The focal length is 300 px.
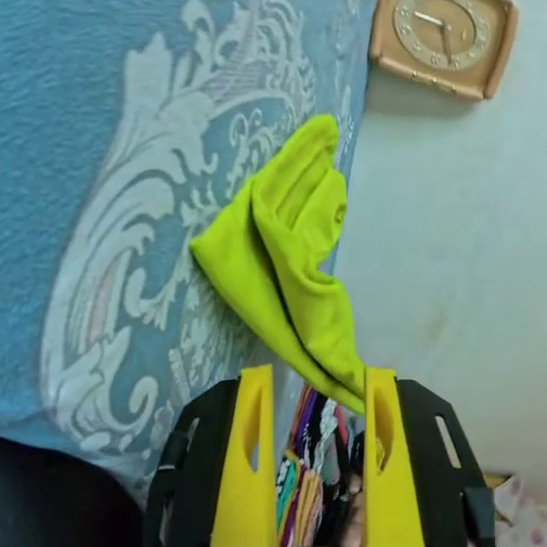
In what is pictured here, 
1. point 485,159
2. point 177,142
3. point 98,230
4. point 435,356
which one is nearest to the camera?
point 98,230

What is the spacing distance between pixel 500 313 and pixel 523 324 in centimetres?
18.1

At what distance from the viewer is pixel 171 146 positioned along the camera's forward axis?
0.167 m

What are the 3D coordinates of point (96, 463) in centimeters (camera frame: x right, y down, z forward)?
(-10.9, 9.9, 13.9)

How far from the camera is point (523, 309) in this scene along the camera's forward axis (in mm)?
1353

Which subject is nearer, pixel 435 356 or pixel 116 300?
pixel 116 300

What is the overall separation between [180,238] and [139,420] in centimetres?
11.5

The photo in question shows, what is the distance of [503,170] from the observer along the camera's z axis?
44.39 inches

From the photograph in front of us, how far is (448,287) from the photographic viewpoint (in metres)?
1.475

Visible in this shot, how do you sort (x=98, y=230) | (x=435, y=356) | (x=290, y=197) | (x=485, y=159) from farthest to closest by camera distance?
1. (x=435, y=356)
2. (x=485, y=159)
3. (x=290, y=197)
4. (x=98, y=230)

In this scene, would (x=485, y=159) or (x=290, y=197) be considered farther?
(x=485, y=159)

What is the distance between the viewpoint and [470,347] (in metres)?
1.584

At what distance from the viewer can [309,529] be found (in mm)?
1016

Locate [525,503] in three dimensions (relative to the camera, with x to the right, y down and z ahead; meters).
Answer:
(2.597, 2.120, 1.737)

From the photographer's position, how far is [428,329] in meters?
1.635

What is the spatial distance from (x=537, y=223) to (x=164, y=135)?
1.650 m

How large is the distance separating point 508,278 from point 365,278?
2.574 feet

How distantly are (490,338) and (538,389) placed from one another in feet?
2.228

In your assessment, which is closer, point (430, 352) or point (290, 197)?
point (290, 197)

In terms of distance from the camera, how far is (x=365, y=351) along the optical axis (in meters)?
1.849

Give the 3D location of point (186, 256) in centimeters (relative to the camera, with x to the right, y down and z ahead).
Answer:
(-5.8, -1.4, 20.9)

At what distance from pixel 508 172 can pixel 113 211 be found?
1546 millimetres

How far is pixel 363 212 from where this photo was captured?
1447 millimetres
